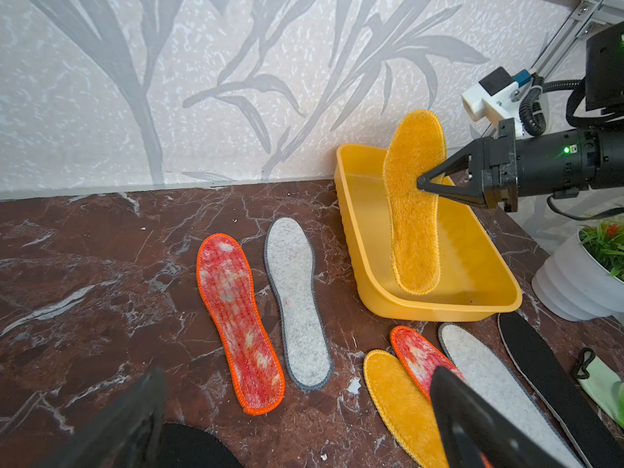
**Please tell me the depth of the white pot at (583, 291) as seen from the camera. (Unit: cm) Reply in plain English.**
In camera coordinates, the white pot at (583, 291) has a depth of 44 centimeters.

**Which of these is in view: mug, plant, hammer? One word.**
Plant

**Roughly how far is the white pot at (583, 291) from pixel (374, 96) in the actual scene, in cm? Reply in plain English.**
As the crow flies, the white pot at (583, 291) to pixel (374, 96) is 47 centimeters.

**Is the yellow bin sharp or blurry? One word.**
Sharp

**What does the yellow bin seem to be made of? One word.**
Plastic

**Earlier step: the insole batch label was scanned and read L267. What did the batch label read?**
The batch label read L267.

